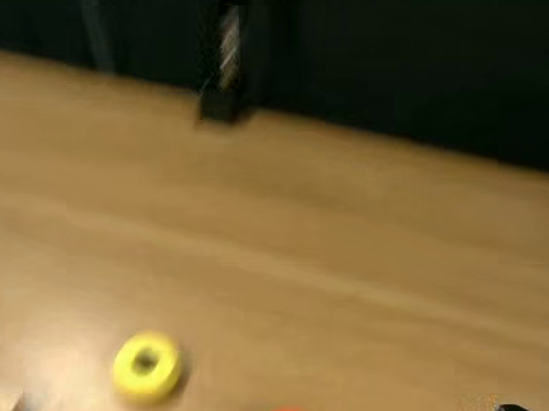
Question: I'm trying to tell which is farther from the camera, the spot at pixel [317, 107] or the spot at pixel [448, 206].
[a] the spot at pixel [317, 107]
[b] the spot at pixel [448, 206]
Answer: [a]

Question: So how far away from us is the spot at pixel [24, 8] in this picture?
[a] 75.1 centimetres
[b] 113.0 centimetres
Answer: [a]

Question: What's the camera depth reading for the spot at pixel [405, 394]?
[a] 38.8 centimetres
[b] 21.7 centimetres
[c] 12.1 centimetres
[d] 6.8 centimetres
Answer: [a]

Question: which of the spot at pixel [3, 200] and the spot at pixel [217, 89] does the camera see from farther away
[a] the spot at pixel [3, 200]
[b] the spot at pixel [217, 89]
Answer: [b]

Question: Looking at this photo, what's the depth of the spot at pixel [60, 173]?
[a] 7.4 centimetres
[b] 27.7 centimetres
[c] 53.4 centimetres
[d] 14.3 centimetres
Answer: [c]

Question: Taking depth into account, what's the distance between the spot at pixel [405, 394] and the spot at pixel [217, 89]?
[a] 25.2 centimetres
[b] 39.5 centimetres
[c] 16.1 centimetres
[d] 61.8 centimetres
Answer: [b]

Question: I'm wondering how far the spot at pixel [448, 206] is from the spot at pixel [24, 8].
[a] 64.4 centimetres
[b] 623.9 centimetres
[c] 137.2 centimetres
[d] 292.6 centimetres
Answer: [a]

